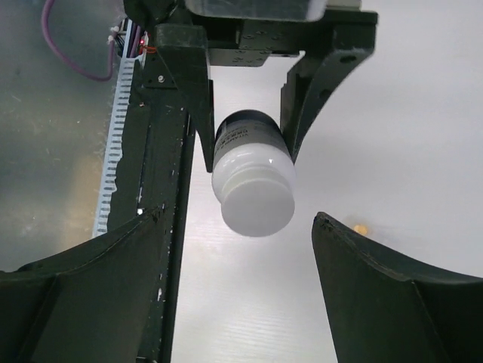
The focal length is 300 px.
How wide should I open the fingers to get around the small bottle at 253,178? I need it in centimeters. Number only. 4.7
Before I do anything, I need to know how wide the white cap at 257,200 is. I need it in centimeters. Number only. 3.7
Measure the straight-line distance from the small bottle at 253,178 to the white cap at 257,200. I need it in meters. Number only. 0.013
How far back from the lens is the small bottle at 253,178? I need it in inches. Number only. 5.7
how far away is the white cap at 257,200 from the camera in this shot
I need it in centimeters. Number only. 15.1
